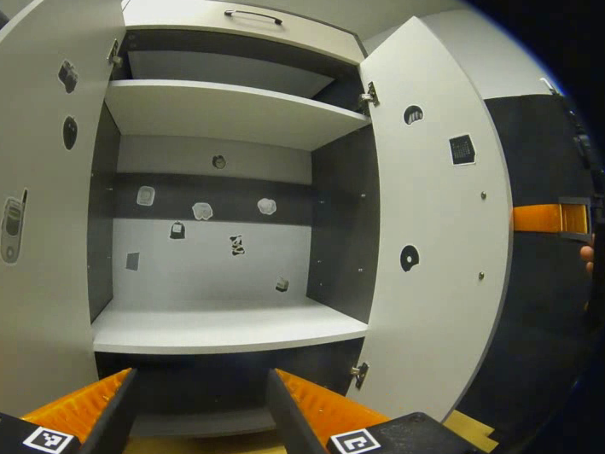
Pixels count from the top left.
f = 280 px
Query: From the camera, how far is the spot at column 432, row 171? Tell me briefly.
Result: I'd estimate 357 millimetres.
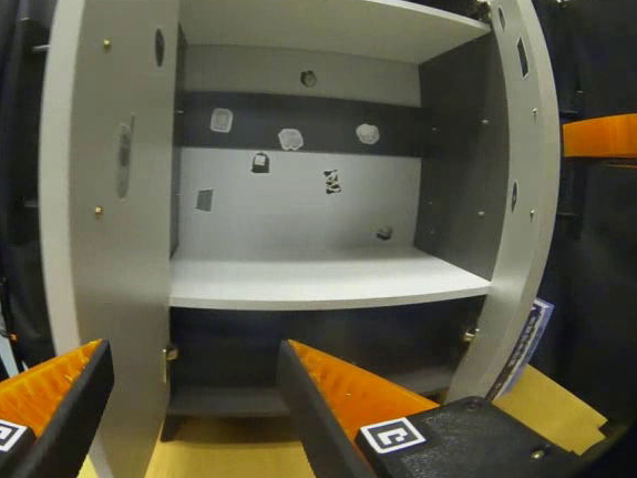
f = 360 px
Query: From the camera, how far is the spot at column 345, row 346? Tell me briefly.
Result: I'd estimate 619 millimetres.
